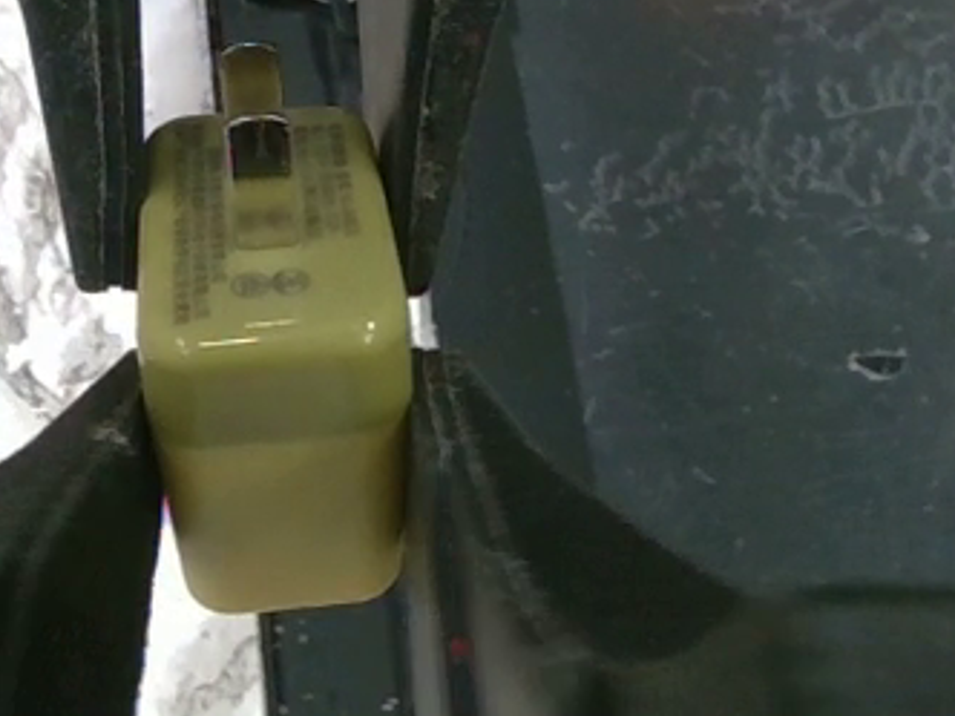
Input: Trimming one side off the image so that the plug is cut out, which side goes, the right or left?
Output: Left
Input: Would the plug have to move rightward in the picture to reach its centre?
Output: Yes
